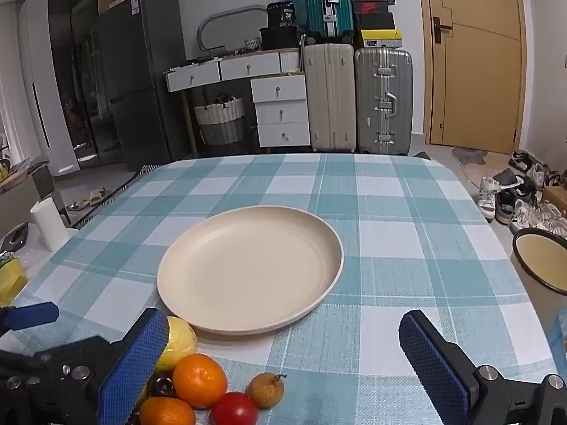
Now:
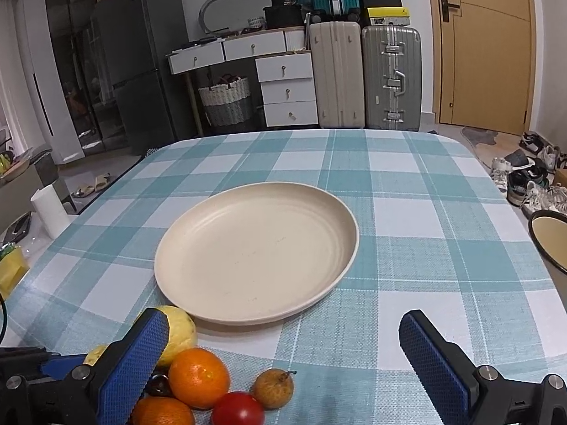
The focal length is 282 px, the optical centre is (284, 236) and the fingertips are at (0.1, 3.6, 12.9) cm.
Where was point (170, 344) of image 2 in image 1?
[173, 349]
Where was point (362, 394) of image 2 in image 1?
[345, 396]
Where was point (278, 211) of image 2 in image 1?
[271, 233]
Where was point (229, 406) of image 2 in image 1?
[227, 405]
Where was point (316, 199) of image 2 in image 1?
[306, 222]
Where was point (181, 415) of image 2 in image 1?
[184, 413]
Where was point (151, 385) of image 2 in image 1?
[156, 387]
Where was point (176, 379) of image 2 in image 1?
[180, 381]
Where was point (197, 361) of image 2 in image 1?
[199, 365]
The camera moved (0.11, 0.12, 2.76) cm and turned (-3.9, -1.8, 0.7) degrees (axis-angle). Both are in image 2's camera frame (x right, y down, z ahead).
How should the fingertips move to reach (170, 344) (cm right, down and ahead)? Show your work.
In image 1: (173, 349)
Lens distortion: large, but it has little effect on this depth
With the camera's turn undone = (173, 349) rotated by (3.9, 1.8, -0.7) degrees = (187, 327)
Shift in x = 187 - 170 = 17 px
Pixels from centre = 187 - 284 = -97 px
Depth = (focal length * move right - pixels from centre * move ahead) / shift = (282 * 0.11 - (-97) * 2.76) / 17 = (31.02 - (-267.72)) / 17 = 298.74 / 17 = 17.6 cm
Right of the camera: about -8.0 cm
Down from the camera: about 7.6 cm
Offset = (right, down, depth) - fingertips = (-8.0, 7.6, 17.6) - (0.1, 3.6, 12.9) = (-8.1, 4.0, 4.7) cm
Would closing now pinch that exact spot? no
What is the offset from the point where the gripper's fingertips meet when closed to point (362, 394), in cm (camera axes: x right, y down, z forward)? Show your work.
In image 1: (345, 396)
Lens distortion: large, but it has little effect on this depth
With the camera's turn undone = (345, 396) rotated by (3.9, 1.8, -0.7) degrees = (354, 372)
Shift in y = 372 - 394 = -22 px
Pixels from centre = 372 - 236 = 136 px
Depth = (focal length * move down - pixels from centre * move ahead) / shift = (282 * 0.12 - 136 * 2.76) / (-22) = (33.84 - 375.36) / (-22) = -341.52 / (-22) = 15.5 cm
Right of the camera: about 5.0 cm
Down from the camera: about 10.1 cm
Offset = (right, down, depth) - fingertips = (5.0, 10.1, 15.5) - (0.1, 3.6, 12.9) = (4.9, 6.5, 2.6) cm
Would closing now pinch that exact spot? no
